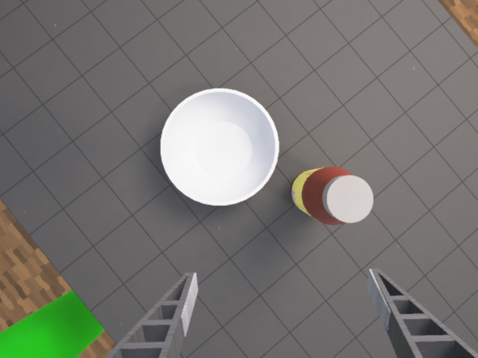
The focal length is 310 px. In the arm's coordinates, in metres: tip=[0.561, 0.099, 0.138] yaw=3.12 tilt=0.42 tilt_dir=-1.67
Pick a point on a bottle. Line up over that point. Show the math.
Bottle: at (336, 196)
Spot straight below the gripper: (266, 220)
Error right in the picture ~ 0.040 m
Error up in the picture ~ 0.032 m
Picture right, in the arm's axes = (cos(yaw), sin(yaw)) = (cos(3.12), sin(3.12)) = (-1.000, 0.022)
Picture up, in the arm's axes = (-sin(yaw), cos(yaw)) = (-0.022, -1.000)
Move = error right * picture right + error up * picture up = 0.040 * (-1.000, 0.022) + 0.032 * (-0.022, -1.000) = (-0.041, -0.031) m
Target = tip + move = (0.561, 0.099) + (-0.041, -0.031) = (0.520, 0.068) m
Length of the move = sqrt((-0.041)**2 + (-0.031)**2) = 0.051 m
Already lined up (within 0.02 m)? 0.051 >= 0.02, so no
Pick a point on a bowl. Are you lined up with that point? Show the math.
Bowl: at (219, 147)
Spot straight below the gripper: (266, 220)
Error right in the picture ~ -0.050 m
Error up in the picture ~ 0.079 m
Picture right, in the arm's axes = (cos(yaw), sin(yaw)) = (cos(3.12), sin(3.12)) = (-1.000, 0.022)
Picture up, in the arm's axes = (-sin(yaw), cos(yaw)) = (-0.022, -1.000)
Move = error right * picture right + error up * picture up = -0.050 * (-1.000, 0.022) + 0.079 * (-0.022, -1.000) = (0.048, -0.080) m
Target = tip + move = (0.561, 0.099) + (0.048, -0.080) = (0.609, 0.019) m
Length of the move = sqrt(0.048**2 + (-0.080)**2) = 0.093 m
Lined up (within 0.02 m)? 0.093 >= 0.02, so no
